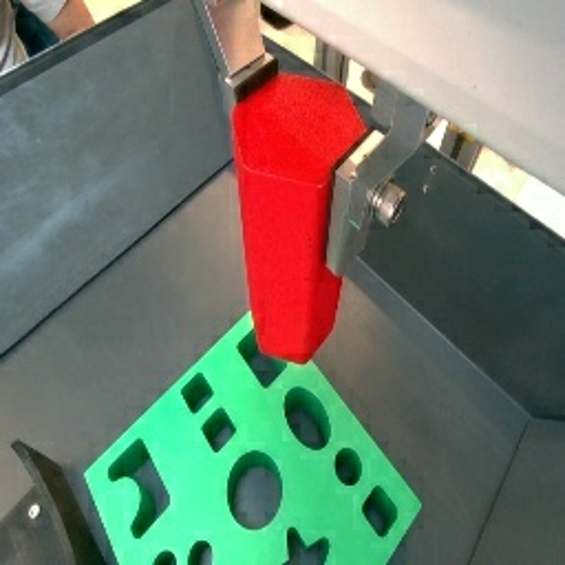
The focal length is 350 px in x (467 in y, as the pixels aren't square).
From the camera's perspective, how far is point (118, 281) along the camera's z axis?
49.2cm

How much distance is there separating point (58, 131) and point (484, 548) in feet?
1.92

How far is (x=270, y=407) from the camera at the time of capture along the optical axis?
35.9cm

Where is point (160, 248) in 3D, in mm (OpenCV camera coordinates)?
(-175, -39, 519)

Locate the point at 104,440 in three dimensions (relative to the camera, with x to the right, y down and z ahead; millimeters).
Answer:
(-197, 137, 394)

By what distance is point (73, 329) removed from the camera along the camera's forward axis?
1.505ft

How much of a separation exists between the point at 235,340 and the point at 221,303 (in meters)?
0.09

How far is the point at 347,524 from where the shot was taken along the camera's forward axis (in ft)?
1.02

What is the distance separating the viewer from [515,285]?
34.7 centimetres

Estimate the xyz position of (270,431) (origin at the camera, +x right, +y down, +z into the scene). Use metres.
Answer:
(-0.006, 0.113, 0.348)

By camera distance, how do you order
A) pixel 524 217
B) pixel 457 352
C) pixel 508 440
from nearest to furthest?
pixel 524 217
pixel 508 440
pixel 457 352

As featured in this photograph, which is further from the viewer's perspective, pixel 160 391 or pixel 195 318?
pixel 195 318

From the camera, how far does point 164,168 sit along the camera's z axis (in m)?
0.53

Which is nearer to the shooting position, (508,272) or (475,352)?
(508,272)

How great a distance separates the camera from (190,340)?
45.0cm

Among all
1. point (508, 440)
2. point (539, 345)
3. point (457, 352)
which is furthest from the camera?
point (457, 352)

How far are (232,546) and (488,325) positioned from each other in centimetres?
32.5

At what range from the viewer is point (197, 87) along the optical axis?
53.1cm

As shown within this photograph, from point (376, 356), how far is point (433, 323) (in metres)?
0.09

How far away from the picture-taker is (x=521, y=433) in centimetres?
39.2

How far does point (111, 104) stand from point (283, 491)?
41.5 centimetres

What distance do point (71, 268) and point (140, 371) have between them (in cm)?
16.1
